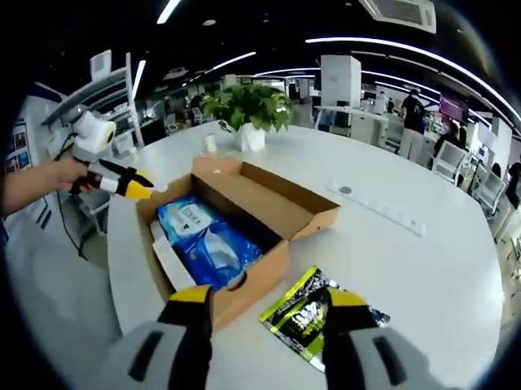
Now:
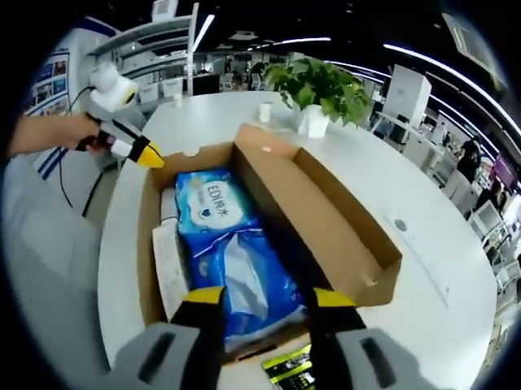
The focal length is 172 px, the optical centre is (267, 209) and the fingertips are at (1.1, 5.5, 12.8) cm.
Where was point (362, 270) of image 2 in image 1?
[304, 223]
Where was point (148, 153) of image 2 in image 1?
[133, 187]
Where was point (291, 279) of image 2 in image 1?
[251, 242]
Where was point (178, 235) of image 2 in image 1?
[170, 245]
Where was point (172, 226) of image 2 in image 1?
[165, 239]
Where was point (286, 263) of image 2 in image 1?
[247, 235]
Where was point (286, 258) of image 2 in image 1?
[247, 232]
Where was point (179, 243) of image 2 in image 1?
[173, 248]
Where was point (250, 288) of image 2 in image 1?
[224, 252]
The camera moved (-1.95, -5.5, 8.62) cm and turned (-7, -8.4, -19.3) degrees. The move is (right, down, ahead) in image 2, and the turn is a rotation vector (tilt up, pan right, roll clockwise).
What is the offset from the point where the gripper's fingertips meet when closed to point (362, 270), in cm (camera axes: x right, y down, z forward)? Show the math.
Match in image 1: (304, 223)
Lens distortion: too large to triangulate
Depth ~ 17.5 cm
Right of the camera ~ 11.4 cm
Down from the camera ~ 7.3 cm
Offset = (right, down, depth) - fingertips = (11.4, 7.3, 17.5) - (1.1, 5.5, 12.8) = (10.3, 1.8, 4.7) cm
Between the fingers? no
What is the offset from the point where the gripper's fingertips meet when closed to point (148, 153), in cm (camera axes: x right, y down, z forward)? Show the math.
Match in image 1: (133, 187)
Lens distortion: too large to triangulate
Depth ~ 20.5 cm
Right of the camera ~ -18.1 cm
Down from the camera ~ -8.4 cm
Offset = (right, down, depth) - fingertips = (-18.1, -8.4, 20.5) - (1.1, 5.5, 12.8) = (-19.2, -13.9, 7.7) cm
Between the fingers? no
